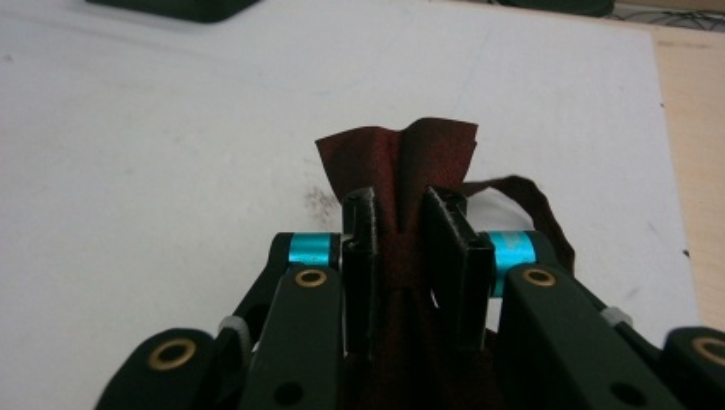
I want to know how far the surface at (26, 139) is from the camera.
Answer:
9.2 inches
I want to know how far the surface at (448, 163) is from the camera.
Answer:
5.2 inches
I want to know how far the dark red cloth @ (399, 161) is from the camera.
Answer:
5.5 inches
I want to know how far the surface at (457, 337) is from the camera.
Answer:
3.2 inches
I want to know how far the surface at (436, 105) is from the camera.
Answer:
9.7 inches
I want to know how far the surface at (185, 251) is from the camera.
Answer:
6.7 inches
